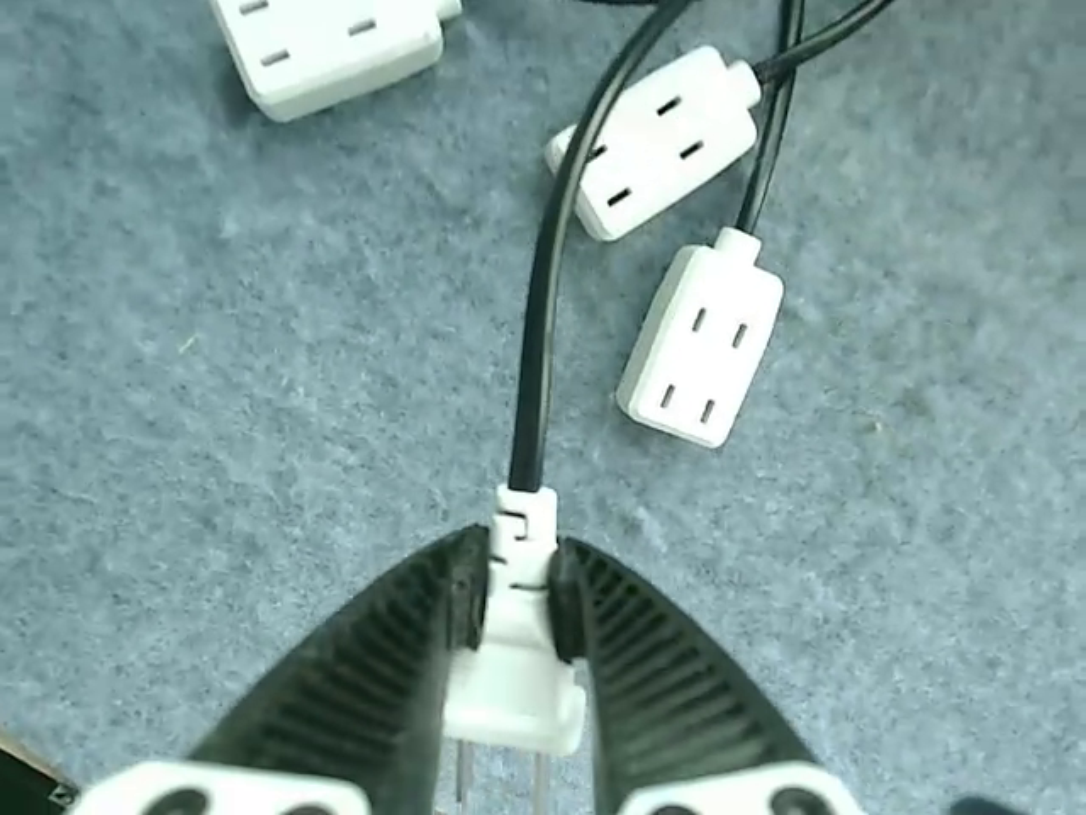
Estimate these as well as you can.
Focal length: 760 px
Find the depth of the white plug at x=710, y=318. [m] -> 0.201 m.
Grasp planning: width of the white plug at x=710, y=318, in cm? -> 3.3 cm.
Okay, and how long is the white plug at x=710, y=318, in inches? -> 2.2 in.
